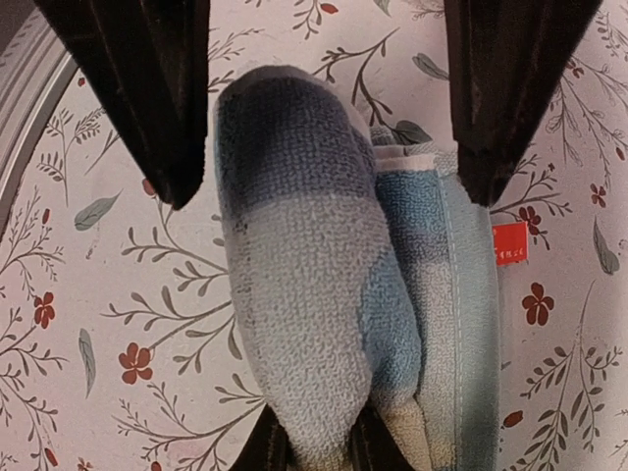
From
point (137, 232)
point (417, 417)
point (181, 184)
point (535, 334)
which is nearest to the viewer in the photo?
point (181, 184)

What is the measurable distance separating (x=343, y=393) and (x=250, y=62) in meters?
0.150

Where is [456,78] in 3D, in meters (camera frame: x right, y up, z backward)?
(0.032, 0.034, -0.065)

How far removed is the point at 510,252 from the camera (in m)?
0.115

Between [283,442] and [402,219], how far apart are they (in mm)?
74

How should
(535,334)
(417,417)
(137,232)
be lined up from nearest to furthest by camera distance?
(417,417)
(535,334)
(137,232)

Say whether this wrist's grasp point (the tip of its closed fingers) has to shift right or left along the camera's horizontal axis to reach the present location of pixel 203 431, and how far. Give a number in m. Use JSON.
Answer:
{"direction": "left", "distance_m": 0.045}

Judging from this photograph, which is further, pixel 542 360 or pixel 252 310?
pixel 542 360

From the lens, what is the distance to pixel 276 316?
0.070 m

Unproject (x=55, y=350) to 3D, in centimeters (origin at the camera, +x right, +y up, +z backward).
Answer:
(-12.6, -5.7, -12.1)

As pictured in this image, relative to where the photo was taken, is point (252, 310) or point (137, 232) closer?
point (252, 310)

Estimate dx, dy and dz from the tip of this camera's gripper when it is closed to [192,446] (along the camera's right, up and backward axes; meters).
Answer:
(-0.051, -0.033, -0.016)

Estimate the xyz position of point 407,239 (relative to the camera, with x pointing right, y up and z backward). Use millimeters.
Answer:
(29, -2, -103)

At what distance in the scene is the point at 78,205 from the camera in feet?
0.451

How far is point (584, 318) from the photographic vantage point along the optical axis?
11.1 cm

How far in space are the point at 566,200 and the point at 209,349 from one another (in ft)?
0.548

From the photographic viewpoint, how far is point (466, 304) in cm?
9.8

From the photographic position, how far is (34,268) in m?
0.132

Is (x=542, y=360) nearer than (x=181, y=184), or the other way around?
(x=181, y=184)

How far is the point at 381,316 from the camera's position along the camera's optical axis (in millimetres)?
73

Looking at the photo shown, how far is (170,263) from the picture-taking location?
12.8cm

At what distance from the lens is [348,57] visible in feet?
0.480

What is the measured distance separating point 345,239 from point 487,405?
0.265 feet

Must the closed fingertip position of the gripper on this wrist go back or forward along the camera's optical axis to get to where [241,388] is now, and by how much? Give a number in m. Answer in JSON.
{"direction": "forward", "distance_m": 0.022}

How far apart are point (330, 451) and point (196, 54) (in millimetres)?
100

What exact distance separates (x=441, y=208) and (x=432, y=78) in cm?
7.8

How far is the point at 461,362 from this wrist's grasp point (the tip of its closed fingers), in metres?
0.047
